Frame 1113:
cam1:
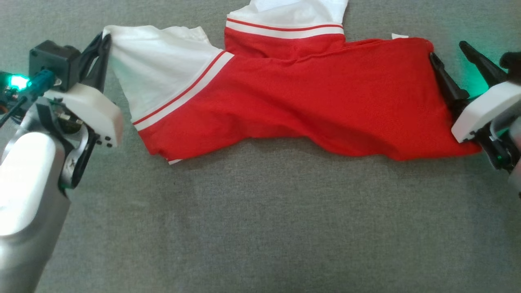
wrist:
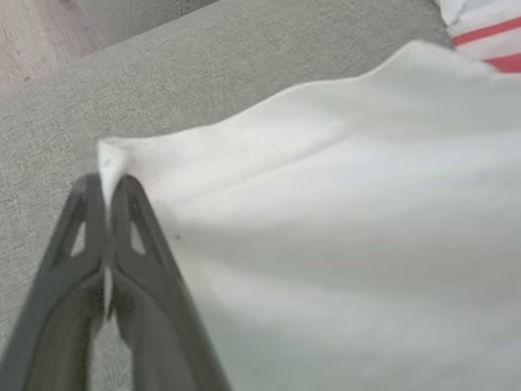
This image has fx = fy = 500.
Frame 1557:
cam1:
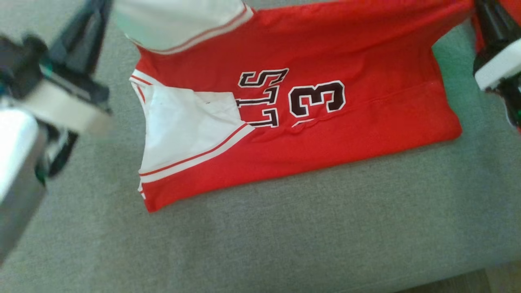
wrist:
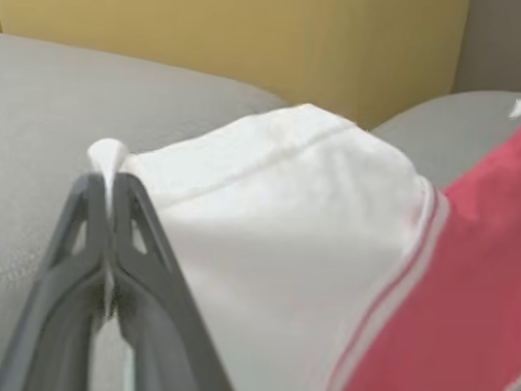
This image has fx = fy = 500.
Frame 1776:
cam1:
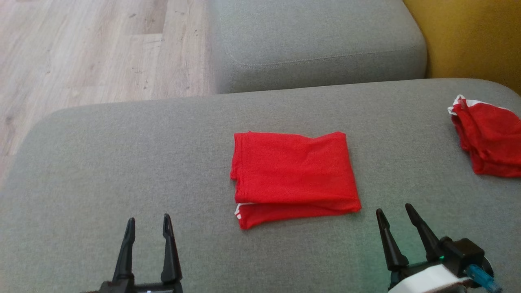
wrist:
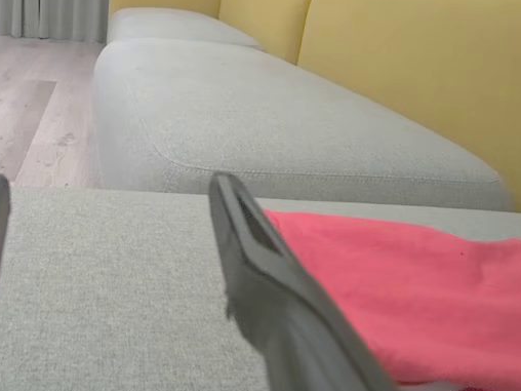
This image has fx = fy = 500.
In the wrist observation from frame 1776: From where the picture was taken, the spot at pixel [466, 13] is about 1012 millimeters away.
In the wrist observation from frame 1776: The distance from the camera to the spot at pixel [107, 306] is 291 millimeters.
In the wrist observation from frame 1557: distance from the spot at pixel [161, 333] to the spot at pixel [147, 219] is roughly 25 millimeters
